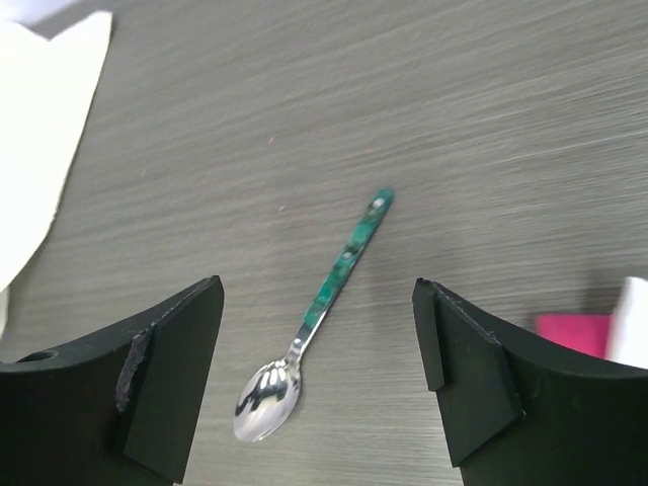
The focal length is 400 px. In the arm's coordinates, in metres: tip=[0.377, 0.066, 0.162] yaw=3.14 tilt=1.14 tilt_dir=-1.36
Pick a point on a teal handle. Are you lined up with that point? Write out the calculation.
Teal handle: at (377, 210)
Where the gripper would land if it went straight down: (407, 309)
Offset right in the image ~ -0.017 m
Offset up in the image ~ 0.072 m
Image right, in the arm's axes = (cos(yaw), sin(yaw)) = (cos(3.14), sin(3.14)) = (-1.000, 0.002)
Image up, in the arm's axes = (-sin(yaw), cos(yaw)) = (-0.002, -1.000)
Move = offset right * image right + offset up * image up = -0.017 * (-1.000, 0.002) + 0.072 * (-0.002, -1.000) = (0.017, -0.072) m
Goal = tip + move = (0.377, 0.066) + (0.017, -0.072) = (0.394, -0.006) m
Length of the move = sqrt(0.017**2 + (-0.072)**2) = 0.074 m
Lined up (within 0.02 m)? 0.074 >= 0.02, so no
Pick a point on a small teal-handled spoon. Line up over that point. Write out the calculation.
Small teal-handled spoon: at (268, 397)
Where the gripper would land if it went straight down: (407, 309)
Offset right in the image ~ -0.096 m
Offset up in the image ~ -0.062 m
Image right, in the arm's axes = (cos(yaw), sin(yaw)) = (cos(3.14), sin(3.14)) = (-1.000, 0.002)
Image up, in the arm's axes = (-sin(yaw), cos(yaw)) = (-0.002, -1.000)
Move = offset right * image right + offset up * image up = -0.096 * (-1.000, 0.002) + (-0.062) * (-0.002, -1.000) = (0.096, 0.062) m
Goal = tip + move = (0.377, 0.066) + (0.096, 0.062) = (0.473, 0.128) m
Length of the move = sqrt(0.096**2 + 0.062**2) = 0.114 m
Lined up before moving (within 0.02 m)? 0.114 >= 0.02, so no
